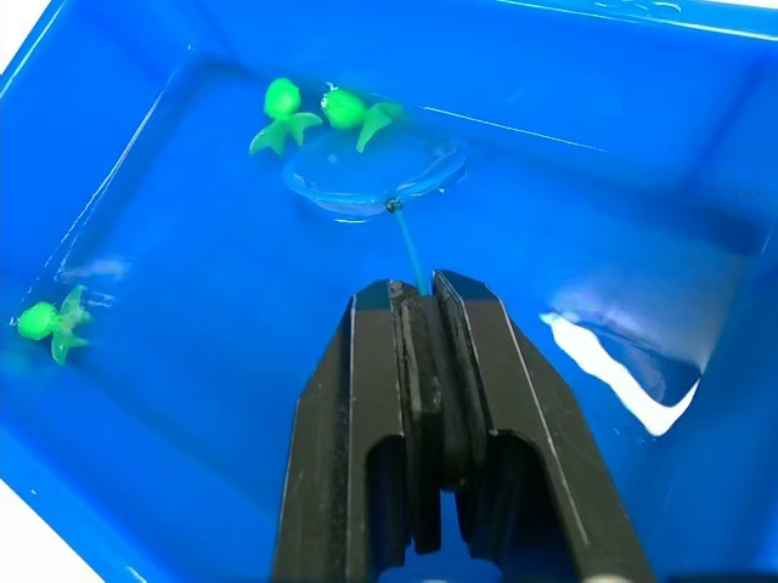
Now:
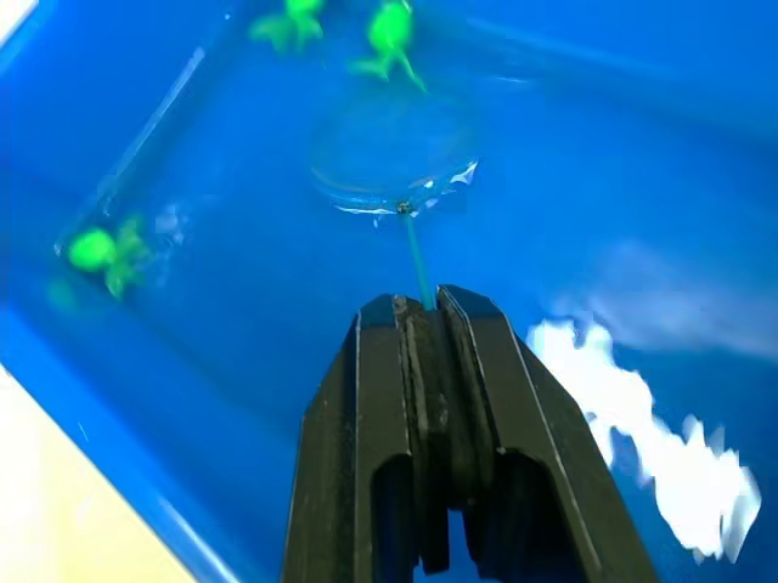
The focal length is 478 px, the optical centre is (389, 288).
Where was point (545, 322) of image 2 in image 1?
hidden
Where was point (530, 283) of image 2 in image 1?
hidden
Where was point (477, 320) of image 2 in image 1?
on the gripper
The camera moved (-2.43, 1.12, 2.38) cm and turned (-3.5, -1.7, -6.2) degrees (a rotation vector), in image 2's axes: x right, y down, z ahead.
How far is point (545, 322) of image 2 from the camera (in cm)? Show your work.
Match in image 1: hidden, so can't triangulate
Depth ≈ 12.9 cm
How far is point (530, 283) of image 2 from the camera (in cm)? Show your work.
Match in image 1: hidden, so can't triangulate
Depth ≈ 13.3 cm
